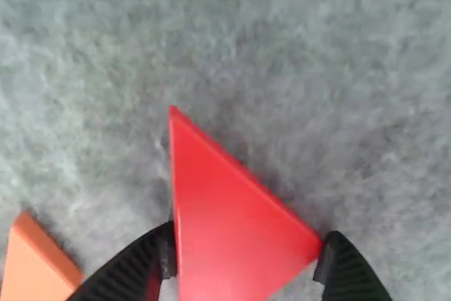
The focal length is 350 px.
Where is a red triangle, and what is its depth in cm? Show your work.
Position in the image: (243, 244)
Opposite edges: (175, 233), (305, 224)
Size in pixels = √((305 − 175)² + (233 − 224)²) = 130 px
Physical size ≈ 4.1 cm
Depth = focal length × physical size / size in pixels = 350 × 4.1 / 130 = 11.0 cm
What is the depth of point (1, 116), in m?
0.099
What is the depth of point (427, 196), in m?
0.112
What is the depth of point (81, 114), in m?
0.099
